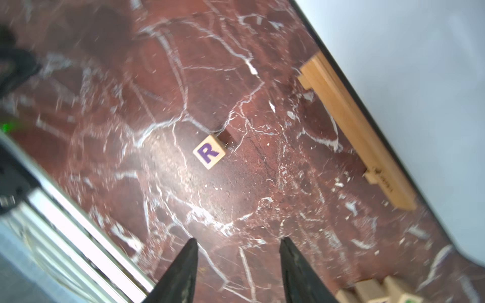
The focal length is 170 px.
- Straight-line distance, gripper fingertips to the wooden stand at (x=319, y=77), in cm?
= 15.8
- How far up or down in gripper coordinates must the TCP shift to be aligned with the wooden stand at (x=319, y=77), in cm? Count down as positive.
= -7.2
